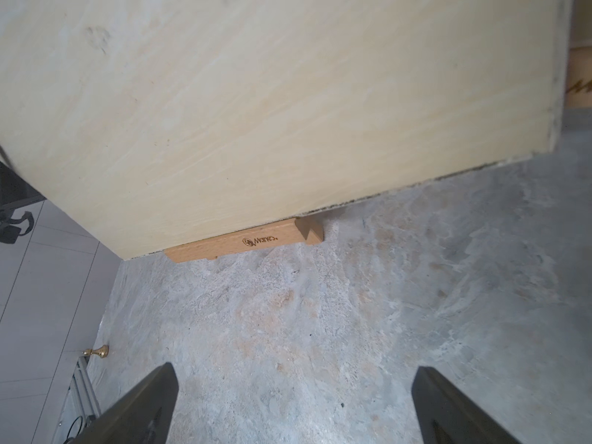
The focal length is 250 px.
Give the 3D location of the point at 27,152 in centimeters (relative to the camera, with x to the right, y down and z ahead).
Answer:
(-26.4, -6.4, 24.5)

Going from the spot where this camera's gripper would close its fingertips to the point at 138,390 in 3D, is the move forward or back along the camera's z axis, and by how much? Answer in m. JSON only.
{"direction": "back", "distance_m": 0.018}

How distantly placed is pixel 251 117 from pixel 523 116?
0.12 m

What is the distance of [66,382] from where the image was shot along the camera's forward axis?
61.8cm

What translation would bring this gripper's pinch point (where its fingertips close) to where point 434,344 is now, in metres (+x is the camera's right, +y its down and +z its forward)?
(0.092, 0.022, 0.070)

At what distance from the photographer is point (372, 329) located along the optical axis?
0.627 feet

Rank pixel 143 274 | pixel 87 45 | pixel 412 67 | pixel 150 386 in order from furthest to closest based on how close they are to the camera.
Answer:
1. pixel 143 274
2. pixel 87 45
3. pixel 412 67
4. pixel 150 386

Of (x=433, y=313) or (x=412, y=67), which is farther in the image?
(x=433, y=313)

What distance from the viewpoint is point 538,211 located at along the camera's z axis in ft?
0.49

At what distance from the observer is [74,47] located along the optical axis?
0.511ft

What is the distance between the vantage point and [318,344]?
0.713ft

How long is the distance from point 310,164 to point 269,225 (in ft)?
0.23

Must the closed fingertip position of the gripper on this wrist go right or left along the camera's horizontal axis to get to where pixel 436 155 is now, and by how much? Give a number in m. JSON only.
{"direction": "right", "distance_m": 0.067}

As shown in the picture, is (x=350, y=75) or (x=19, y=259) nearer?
(x=350, y=75)

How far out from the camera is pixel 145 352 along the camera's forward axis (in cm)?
42.2

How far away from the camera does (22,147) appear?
0.24 meters

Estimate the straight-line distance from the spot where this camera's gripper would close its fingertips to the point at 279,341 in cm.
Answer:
16.5

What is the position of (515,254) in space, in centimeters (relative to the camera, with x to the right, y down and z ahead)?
(13.3, 1.8, 15.2)

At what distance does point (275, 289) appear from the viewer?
268 mm

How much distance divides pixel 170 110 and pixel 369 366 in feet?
0.71

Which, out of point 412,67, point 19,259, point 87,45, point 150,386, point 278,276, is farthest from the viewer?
point 19,259

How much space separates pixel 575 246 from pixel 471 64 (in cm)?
11.8

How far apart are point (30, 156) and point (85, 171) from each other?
7.1 cm

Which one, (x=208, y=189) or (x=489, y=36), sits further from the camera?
(x=208, y=189)

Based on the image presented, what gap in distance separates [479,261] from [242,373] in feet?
0.80

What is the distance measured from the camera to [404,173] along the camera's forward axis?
0.433 feet

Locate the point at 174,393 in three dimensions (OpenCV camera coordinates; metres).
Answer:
(-0.045, 0.060, 0.090)
